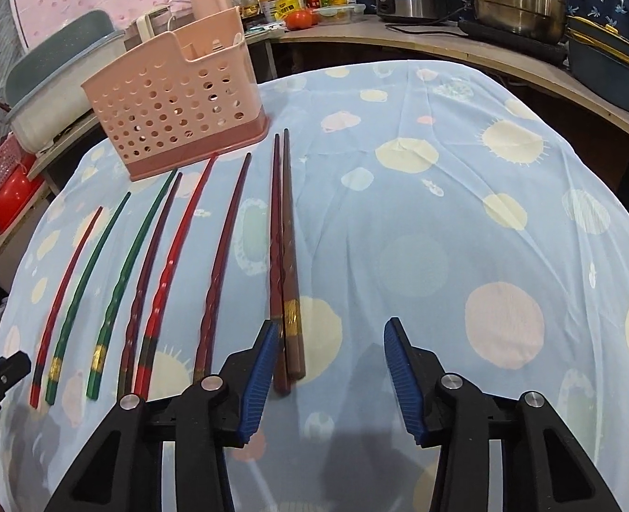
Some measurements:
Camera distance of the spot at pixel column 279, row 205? Looks like 20.6 cm.
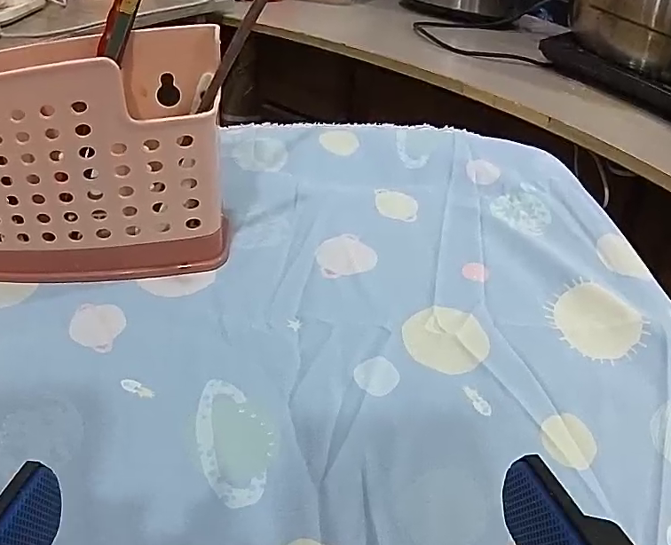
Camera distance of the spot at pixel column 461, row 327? Looks like 32.3 cm.
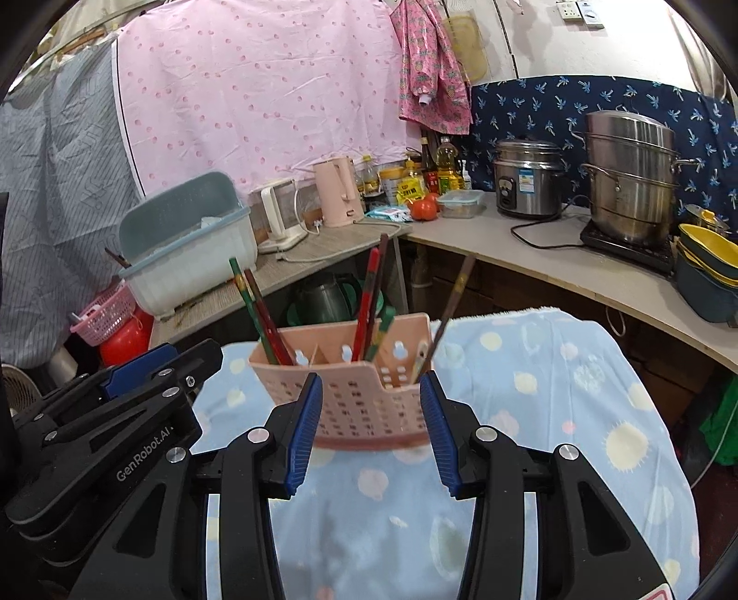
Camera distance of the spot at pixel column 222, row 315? Looks like 61.4 cm.
